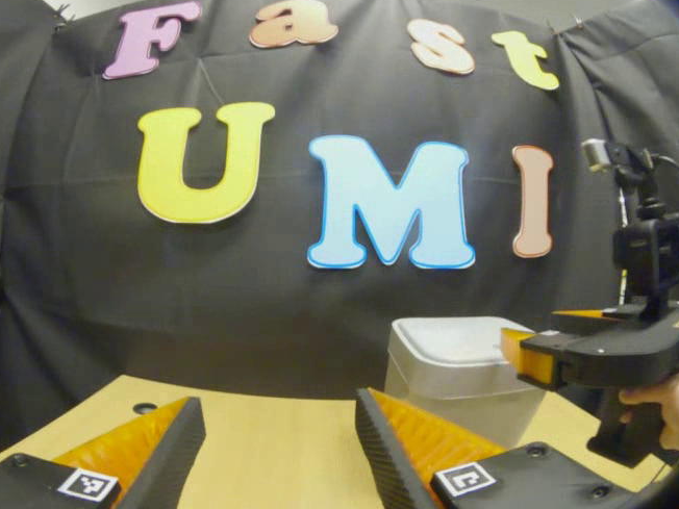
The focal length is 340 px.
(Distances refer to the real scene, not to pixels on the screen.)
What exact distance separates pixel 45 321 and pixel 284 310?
0.734 metres

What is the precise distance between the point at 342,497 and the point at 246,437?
0.255 metres

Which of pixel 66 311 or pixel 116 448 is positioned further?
pixel 66 311

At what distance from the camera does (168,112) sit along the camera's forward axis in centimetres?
70.8

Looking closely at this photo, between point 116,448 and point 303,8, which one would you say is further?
point 303,8

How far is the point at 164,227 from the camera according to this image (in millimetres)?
709

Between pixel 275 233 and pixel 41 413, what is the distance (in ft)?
3.560

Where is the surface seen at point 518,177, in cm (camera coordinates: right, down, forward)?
(51.6, -23.8, 82.5)

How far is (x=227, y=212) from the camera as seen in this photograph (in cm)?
73.2

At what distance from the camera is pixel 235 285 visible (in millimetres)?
739

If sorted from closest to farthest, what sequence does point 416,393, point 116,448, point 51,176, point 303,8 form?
point 116,448 < point 416,393 < point 51,176 < point 303,8

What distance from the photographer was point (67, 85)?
670 millimetres

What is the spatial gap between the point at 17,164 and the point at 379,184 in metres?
1.099

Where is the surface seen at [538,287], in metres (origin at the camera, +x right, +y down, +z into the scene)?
(0.588, 0.106, 0.843)

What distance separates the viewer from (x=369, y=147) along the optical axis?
2.495ft

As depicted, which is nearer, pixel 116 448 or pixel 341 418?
pixel 116 448

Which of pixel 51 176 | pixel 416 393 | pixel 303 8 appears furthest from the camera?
pixel 303 8

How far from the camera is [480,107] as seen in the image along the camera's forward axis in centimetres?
82.1

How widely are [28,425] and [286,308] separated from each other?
111.4cm

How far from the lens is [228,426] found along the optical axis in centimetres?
59.6

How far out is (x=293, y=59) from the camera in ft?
2.523

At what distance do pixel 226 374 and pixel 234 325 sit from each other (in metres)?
0.156

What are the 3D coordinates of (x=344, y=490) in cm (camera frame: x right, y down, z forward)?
(3.4, 43.9, 42.0)
